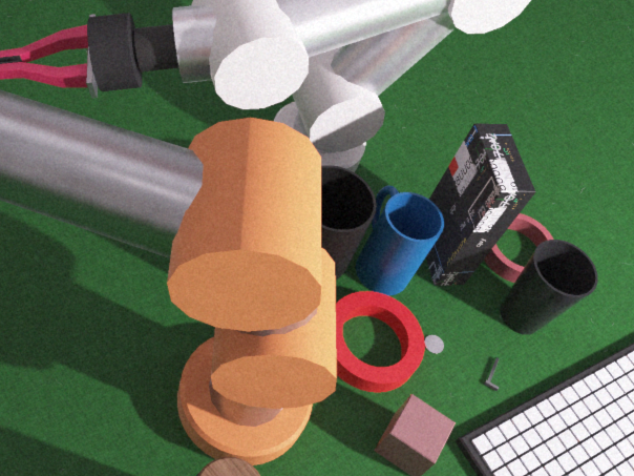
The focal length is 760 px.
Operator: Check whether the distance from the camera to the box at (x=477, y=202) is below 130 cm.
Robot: Yes
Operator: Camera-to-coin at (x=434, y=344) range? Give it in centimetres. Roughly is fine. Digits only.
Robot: 88
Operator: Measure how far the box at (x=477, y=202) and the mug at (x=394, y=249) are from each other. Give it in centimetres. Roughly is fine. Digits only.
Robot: 10
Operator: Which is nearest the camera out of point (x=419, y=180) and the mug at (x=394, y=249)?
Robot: mug at (x=394, y=249)
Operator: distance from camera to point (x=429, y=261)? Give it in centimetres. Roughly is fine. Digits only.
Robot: 94
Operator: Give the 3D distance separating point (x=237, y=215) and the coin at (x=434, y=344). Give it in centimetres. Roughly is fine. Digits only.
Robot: 46
